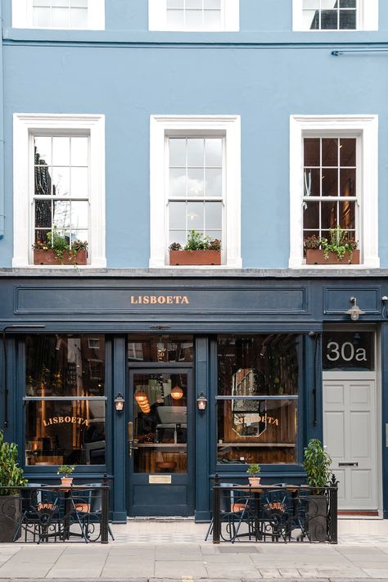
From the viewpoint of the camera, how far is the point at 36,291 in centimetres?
1212

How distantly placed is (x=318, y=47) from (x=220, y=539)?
8.31m

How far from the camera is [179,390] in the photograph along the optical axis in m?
12.5

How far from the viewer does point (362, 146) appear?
12.7 m

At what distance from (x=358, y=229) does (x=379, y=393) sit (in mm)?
2873

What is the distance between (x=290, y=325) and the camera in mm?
12258

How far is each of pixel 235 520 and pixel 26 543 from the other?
3079 millimetres

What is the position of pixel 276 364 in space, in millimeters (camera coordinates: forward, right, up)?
(12453, 1414, -1267)

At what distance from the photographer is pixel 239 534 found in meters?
10.6

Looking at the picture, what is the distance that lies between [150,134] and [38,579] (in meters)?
7.28

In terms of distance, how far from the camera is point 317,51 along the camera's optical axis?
12570 mm

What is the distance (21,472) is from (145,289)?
11.6ft

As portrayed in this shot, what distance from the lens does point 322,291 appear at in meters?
12.3

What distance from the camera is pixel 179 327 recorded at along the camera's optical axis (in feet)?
40.0

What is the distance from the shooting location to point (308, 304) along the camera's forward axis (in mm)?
12289

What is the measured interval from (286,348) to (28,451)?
4.70 meters

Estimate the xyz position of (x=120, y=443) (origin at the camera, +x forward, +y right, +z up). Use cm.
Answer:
(1209, -122, -254)

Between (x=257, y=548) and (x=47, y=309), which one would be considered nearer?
(x=257, y=548)

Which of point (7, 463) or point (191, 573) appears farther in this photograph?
point (7, 463)

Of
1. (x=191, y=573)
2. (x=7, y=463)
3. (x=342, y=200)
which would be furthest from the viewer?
(x=342, y=200)

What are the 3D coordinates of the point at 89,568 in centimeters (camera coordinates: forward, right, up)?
(909, -131, -348)

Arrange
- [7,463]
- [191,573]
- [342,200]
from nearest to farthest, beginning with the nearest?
1. [191,573]
2. [7,463]
3. [342,200]

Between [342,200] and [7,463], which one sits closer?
[7,463]
